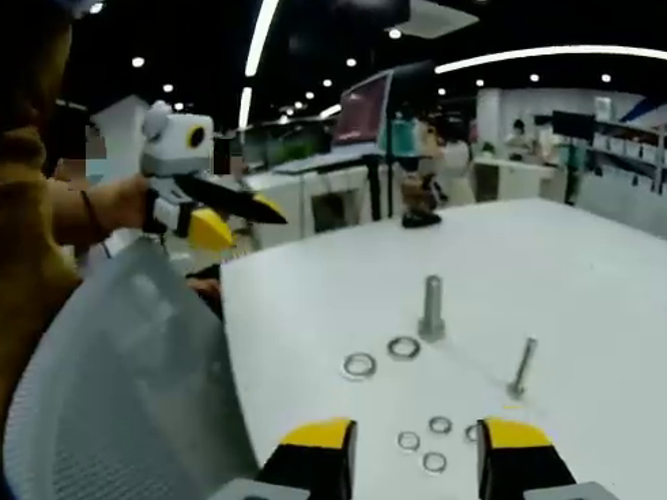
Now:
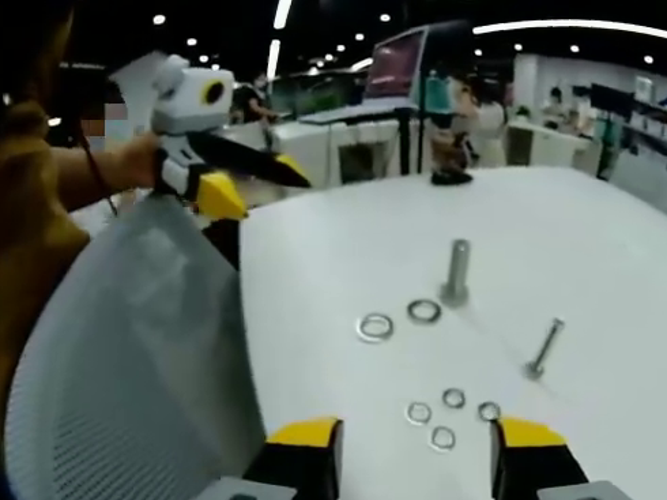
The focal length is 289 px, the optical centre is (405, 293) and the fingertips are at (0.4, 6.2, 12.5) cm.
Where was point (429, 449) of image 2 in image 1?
[421, 473]
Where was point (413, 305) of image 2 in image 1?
[393, 343]
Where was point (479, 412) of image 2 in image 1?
[466, 434]
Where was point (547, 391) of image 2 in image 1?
[530, 408]
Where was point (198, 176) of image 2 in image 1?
[188, 212]
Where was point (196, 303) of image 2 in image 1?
[183, 353]
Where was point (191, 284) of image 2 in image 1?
[177, 334]
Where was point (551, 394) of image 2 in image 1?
[534, 410]
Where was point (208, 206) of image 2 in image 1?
[200, 239]
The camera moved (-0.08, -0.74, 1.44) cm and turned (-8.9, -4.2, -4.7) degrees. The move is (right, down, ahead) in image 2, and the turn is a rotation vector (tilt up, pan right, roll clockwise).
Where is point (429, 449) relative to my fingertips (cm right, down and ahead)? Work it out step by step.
Same point in image 1: (421, 473)
Lens distortion: too large to triangulate
Depth by eye: about 17.4 cm
Right of the camera: about 1.6 cm
Down from the camera: about 10.5 cm
From the fingertips = (right, down, depth) - fingertips = (1.6, 10.5, 17.4) - (0.4, 6.2, 12.5) = (1.2, 4.3, 4.9) cm
Is that point where the fingertips would close? no
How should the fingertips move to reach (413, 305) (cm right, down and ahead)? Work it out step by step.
Same point in image 1: (393, 343)
Lens distortion: small
With the camera's turn undone = (393, 343) rotated by (8.9, 4.2, 4.7) degrees = (412, 297)
Parallax in y = 297 - 305 = -8 px, too small to triangulate
Depth by eye: about 29.0 cm
Right of the camera = (x - centre x) * depth / focal length = (413 - 405) * 29.0 / 289 = 0.8 cm
Down from the camera = (y - centre y) * depth / focal length = (305 - 293) * 29.0 / 289 = 1.2 cm
From the fingertips = (right, down, depth) - fingertips = (0.8, 1.2, 29.0) - (0.4, 6.2, 12.5) = (0.4, -5.0, 16.5) cm
Is that point where the fingertips would close? no
